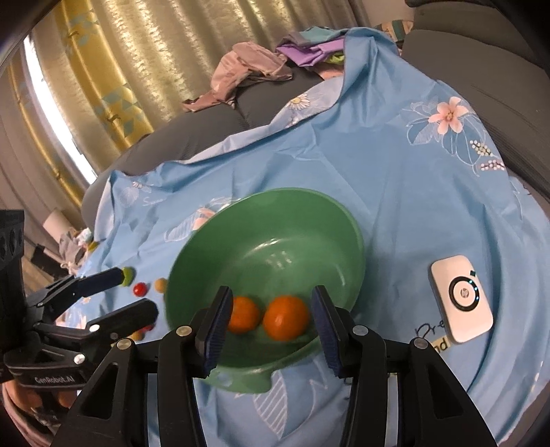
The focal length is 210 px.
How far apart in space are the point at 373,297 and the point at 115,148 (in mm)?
1324

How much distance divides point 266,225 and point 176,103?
0.96m

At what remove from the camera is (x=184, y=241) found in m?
0.38

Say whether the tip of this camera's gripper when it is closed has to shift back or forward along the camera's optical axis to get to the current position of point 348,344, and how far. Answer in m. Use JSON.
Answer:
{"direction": "back", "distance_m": 0.059}

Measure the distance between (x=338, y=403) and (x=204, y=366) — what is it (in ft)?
0.48

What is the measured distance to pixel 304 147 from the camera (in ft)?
1.48

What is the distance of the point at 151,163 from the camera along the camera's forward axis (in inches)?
22.27

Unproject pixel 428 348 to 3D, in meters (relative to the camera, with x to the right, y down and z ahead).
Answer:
(0.060, 0.044, 0.057)

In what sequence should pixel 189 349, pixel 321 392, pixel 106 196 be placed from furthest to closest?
pixel 106 196
pixel 321 392
pixel 189 349

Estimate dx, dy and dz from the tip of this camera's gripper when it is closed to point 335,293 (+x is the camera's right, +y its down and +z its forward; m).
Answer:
(0.062, 0.022, 0.076)

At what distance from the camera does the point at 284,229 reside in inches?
10.81

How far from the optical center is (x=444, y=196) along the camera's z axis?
248 millimetres

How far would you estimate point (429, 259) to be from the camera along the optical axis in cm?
19.9

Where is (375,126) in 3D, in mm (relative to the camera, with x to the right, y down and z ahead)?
(262, -283, 450)

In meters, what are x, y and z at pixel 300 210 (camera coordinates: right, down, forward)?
(0.032, -0.030, 0.248)

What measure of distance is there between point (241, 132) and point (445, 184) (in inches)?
20.41

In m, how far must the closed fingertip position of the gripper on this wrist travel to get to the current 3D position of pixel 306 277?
0.12

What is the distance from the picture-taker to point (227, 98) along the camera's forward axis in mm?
538

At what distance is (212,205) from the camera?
16.05 inches

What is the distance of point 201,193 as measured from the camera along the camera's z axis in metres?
0.51

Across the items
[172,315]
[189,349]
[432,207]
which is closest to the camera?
[189,349]

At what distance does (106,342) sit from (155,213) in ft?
1.73

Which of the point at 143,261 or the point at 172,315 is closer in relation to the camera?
the point at 172,315

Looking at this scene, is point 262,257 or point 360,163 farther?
point 360,163

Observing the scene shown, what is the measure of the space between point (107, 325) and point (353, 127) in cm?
59.1

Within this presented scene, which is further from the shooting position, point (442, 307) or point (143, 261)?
point (143, 261)

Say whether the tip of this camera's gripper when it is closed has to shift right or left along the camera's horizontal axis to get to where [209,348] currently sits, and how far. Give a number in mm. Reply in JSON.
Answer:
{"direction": "left", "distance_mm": 26}
